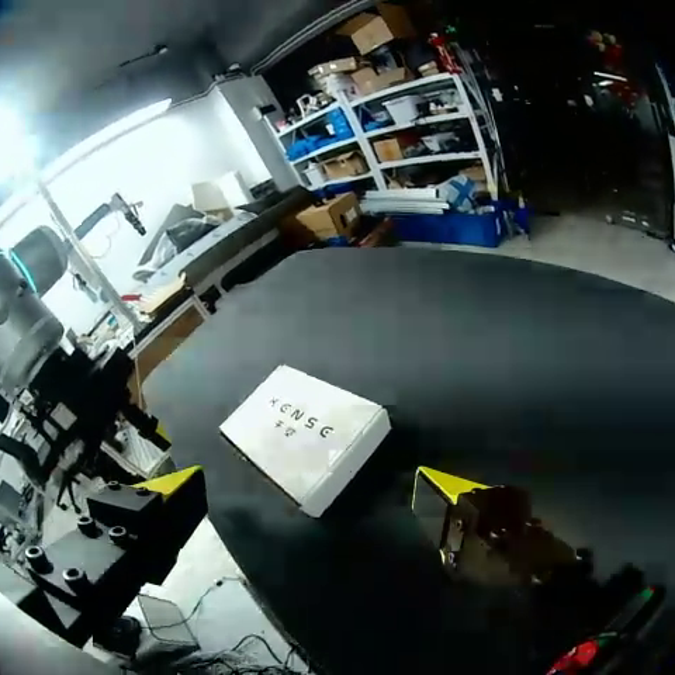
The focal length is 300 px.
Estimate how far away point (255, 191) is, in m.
3.092
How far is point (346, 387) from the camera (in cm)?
44.2
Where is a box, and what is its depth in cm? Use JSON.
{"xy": [305, 435], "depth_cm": 35.4}
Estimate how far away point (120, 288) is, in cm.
263.4
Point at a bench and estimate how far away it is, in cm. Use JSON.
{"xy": [509, 339], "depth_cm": 35.9}
